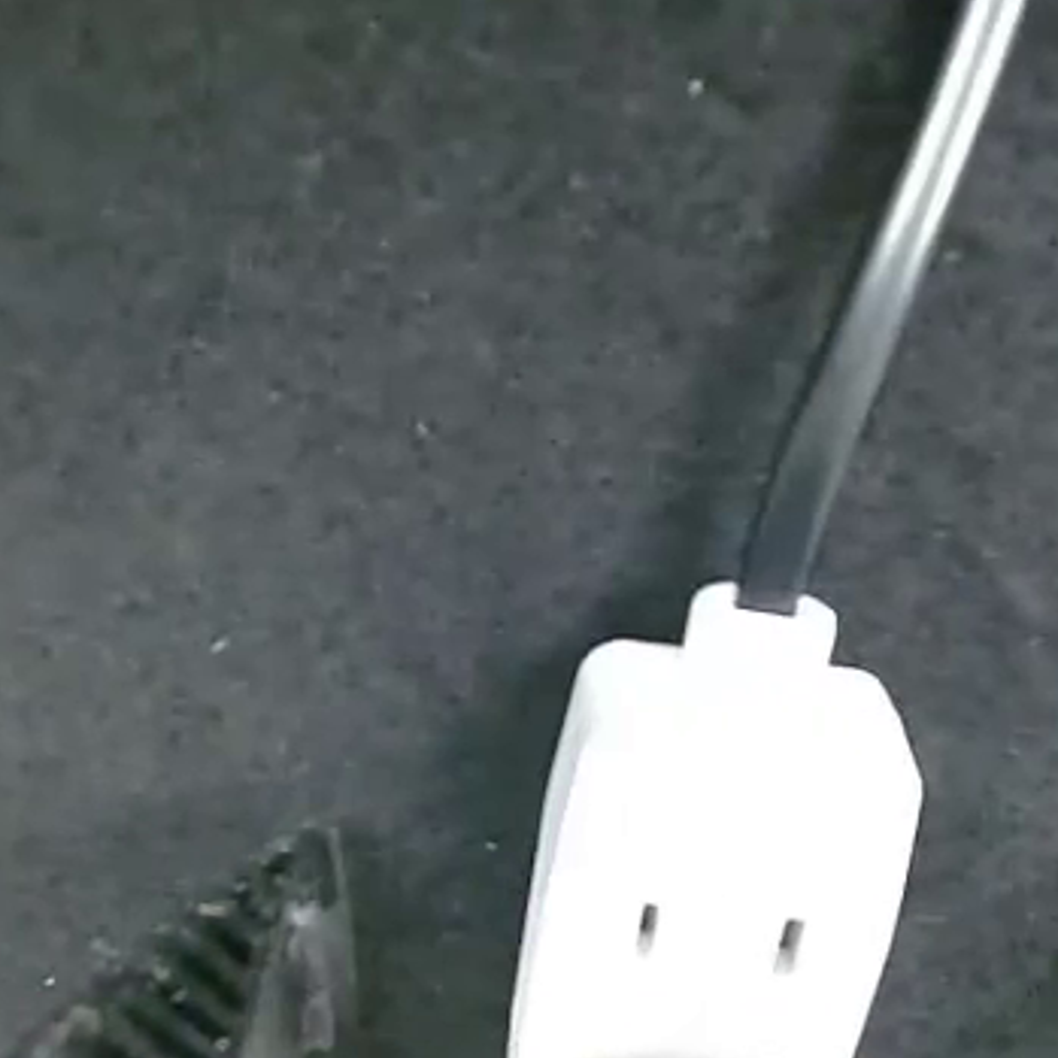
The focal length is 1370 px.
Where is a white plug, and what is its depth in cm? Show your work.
Location: (738, 783)
Edge pixels: (518, 971), (856, 1044)
Size in pixels = √((856 − 518)² + (1044 − 971)²) = 346 px
Actual size ≈ 2.9 cm
Distance = focal length × actual size / size in pixels = 1370 × 2.9 / 346 = 11.5 cm
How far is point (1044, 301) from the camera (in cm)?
11.1
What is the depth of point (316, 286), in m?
0.111
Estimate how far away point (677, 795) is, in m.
0.110
